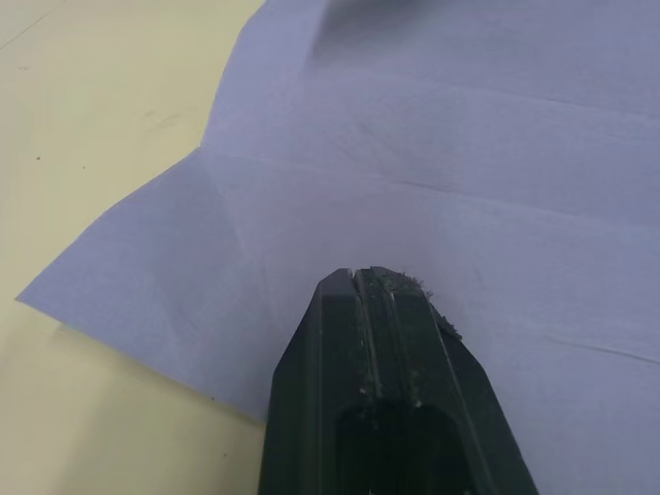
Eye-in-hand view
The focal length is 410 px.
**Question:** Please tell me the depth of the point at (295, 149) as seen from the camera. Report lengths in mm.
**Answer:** Around 120mm.

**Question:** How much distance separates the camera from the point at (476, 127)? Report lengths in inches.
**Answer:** About 4.8in.

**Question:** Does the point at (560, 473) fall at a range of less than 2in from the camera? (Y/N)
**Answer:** N

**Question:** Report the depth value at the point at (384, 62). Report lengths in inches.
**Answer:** The camera is 5.4in from the point at (384, 62).

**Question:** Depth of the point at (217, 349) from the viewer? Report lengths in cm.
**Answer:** The point at (217, 349) sits about 8.6cm away.

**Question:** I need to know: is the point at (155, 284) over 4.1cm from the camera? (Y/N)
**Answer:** Y

